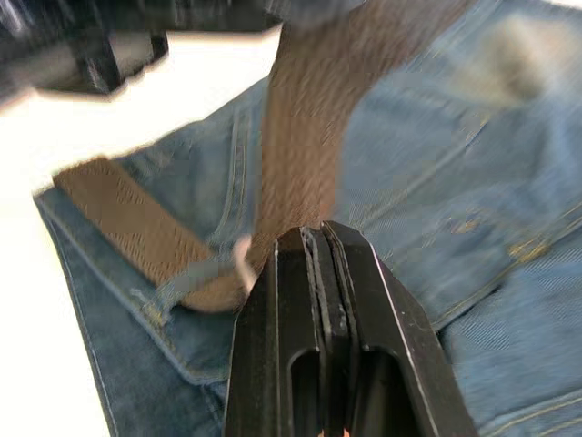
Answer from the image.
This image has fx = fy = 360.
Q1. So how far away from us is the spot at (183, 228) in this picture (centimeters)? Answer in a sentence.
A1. Measured from the camera, the spot at (183, 228) is 19.6 cm away.

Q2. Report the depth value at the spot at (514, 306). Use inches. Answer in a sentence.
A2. The spot at (514, 306) has a depth from the camera of 6.5 in.

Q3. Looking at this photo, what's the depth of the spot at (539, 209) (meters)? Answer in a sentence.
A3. In camera coordinates, the spot at (539, 209) has a depth of 0.205 m.

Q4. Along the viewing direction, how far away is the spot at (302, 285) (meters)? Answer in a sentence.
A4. Relative to the camera, the spot at (302, 285) sits at a depth of 0.066 m.

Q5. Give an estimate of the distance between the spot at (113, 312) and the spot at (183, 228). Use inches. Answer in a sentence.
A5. The Euclidean distance from the spot at (113, 312) to the spot at (183, 228) measures 2.1 in.

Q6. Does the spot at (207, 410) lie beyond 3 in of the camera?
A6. yes

